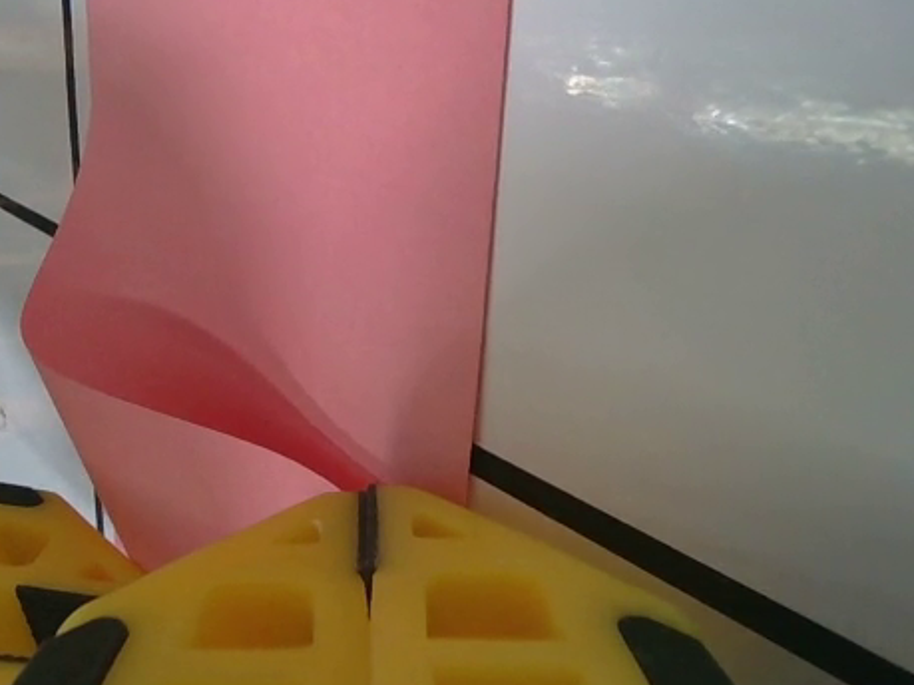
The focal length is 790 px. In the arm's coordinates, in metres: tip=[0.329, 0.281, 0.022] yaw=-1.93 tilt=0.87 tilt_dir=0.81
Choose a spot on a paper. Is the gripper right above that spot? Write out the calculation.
Paper: pixel (313, 58)
Where the gripper would land: (425, 507)
Offset right in the picture ≈ -0.016 m
Offset up in the picture ≈ 0.056 m
Picture right, in the arm's axes = (cos(yaw), sin(yaw)) = (cos(-1.93), sin(-1.93)) = (-0.352, -0.936)
Picture up, in the arm's axes = (-sin(yaw), cos(yaw)) = (0.936, -0.352)
Move = offset right × picture right + offset up × picture up = -0.016 × (-0.352, -0.936) + 0.056 × (0.936, -0.352) = (0.058, -0.005) m
Target = tip + move = (0.329, 0.281) + (0.058, -0.005) = (0.387, 0.276) m
Length of the move = √(0.058² + (-0.005)²) = 0.058 m
Lined up (within 0.02 m)? 0.058 ≥ 0.02, so no
